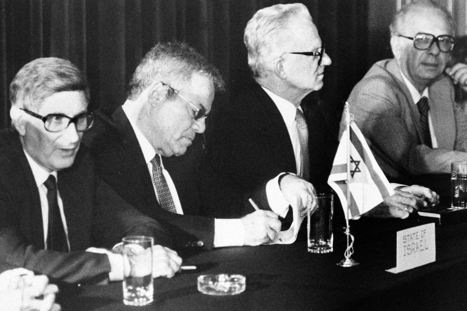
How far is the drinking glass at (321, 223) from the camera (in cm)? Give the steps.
Opposite edges: (320, 193), (319, 254)
Real size ≈ 23.4 cm
Size in the image = sqrt((320 - 319)^2 + (254 - 193)^2) = 61 px
Focal length ≈ 620 px
Depth = focal length * real size / size in the image = 620 * 23.4 / 61 = 237.8 cm
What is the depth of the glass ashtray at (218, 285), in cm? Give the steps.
Opposite edges: (196, 285), (246, 285)
Real size ≈ 14.6 cm
Size in the image = 246 - 196 = 50 px
Depth = focal length * real size / size in the image = 620 * 14.6 / 50 = 181.0 cm
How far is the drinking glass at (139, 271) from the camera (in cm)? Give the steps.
Opposite edges: (138, 235), (138, 306)
Real size ≈ 19.9 cm
Size in the image = 306 - 235 = 71 px
Depth = focal length * real size / size in the image = 620 * 19.9 / 71 = 173.8 cm
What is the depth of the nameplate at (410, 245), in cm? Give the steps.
Opposite edges: (385, 270), (435, 223)
Real size ≈ 24.4 cm
Size in the image = sqrt((435 - 385)^2 + (270 - 223)^2) = 69 px
Depth = focal length * real size / size in the image = 620 * 24.4 / 69 = 219.2 cm
